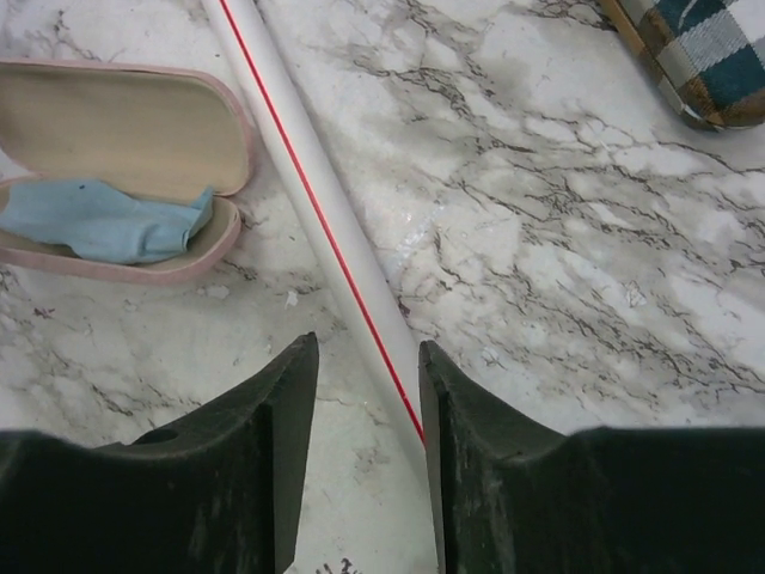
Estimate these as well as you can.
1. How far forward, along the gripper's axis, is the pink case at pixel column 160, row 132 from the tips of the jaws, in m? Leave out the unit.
0.152
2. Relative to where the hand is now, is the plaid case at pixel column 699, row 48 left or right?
right
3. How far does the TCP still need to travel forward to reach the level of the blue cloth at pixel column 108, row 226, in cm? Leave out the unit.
8.8
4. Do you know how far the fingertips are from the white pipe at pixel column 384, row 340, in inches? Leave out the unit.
2.0
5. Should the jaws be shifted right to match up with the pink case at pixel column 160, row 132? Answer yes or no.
no
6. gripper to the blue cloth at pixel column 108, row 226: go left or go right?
left
